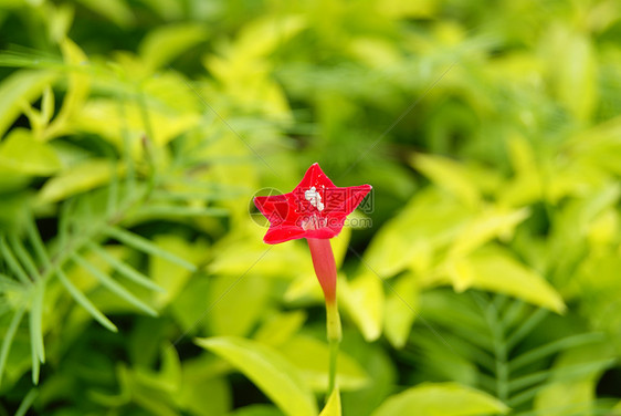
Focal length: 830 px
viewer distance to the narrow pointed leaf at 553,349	16.9cm
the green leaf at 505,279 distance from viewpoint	16.6cm
